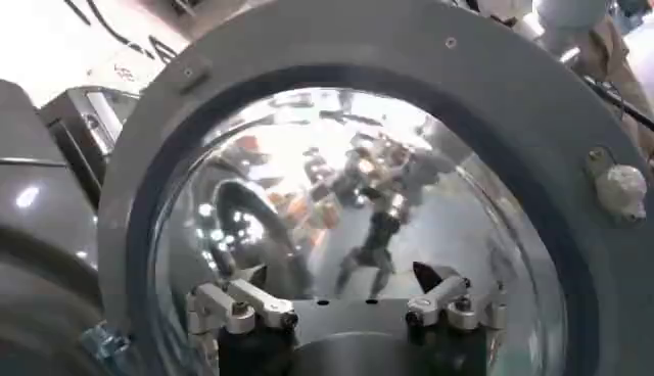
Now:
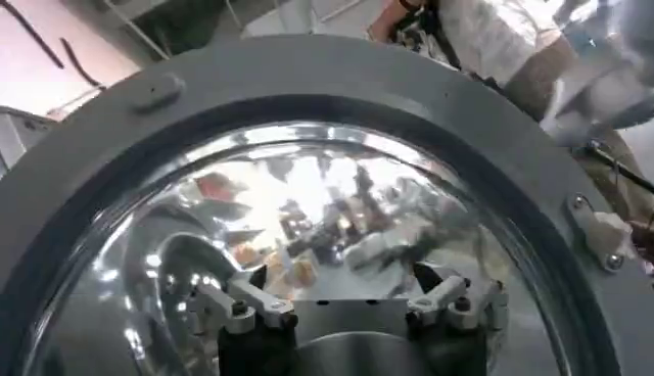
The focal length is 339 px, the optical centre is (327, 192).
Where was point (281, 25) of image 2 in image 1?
out of view
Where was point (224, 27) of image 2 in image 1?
out of view
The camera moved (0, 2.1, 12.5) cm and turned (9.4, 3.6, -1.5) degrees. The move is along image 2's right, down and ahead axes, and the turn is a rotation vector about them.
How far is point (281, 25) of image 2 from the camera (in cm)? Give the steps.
Same point in image 1: out of view, so can't triangulate
Depth ≈ 514.3 cm
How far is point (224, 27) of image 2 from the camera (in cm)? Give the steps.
Same point in image 1: out of view, so can't triangulate
Depth ≈ 507.4 cm
